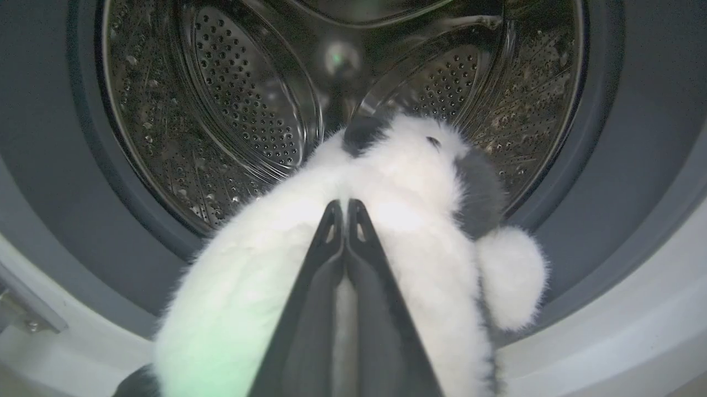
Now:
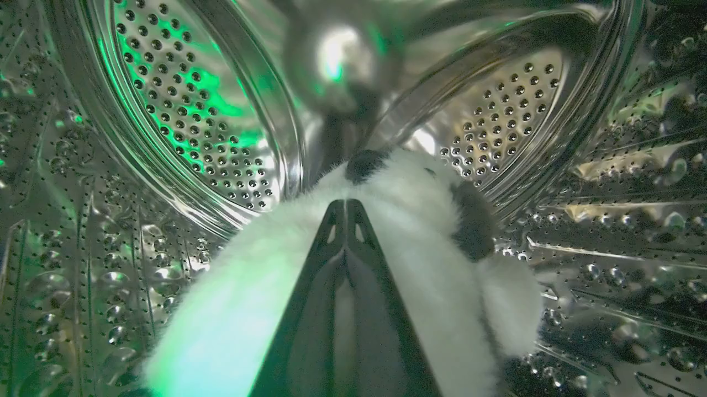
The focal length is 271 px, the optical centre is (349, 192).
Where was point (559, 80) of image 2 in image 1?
[476, 65]
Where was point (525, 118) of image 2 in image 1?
[457, 94]
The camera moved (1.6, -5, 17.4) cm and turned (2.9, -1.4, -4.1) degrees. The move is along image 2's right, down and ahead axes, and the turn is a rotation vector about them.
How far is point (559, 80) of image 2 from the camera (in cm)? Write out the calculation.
Match in image 1: (476, 65)
Lens distortion: too large to triangulate
Depth ≈ 26.9 cm
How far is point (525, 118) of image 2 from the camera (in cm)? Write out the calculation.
Match in image 1: (457, 94)
Lens distortion: small
Corrected for the turn = (457, 94) rotated by (-2.9, 1.4, 4.1) degrees = (469, 116)
Shift in x = 469 − 525 = -56 px
Pixels from centre = 469 − 349 = 120 px
Depth = (focal length × move right − pixels from centre × move ahead) / shift = (271 × 1.6 − 120 × 17.4) / (-56) = (433.6 − 2088) / (-56) = -1654.4 / (-56) = 29.5 cm
